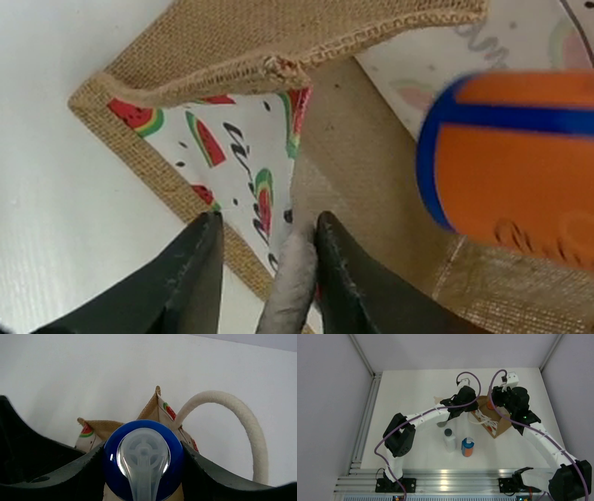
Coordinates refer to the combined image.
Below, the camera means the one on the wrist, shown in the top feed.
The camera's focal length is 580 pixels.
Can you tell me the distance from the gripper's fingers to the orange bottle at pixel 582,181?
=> My estimate: 7.8 centimetres.
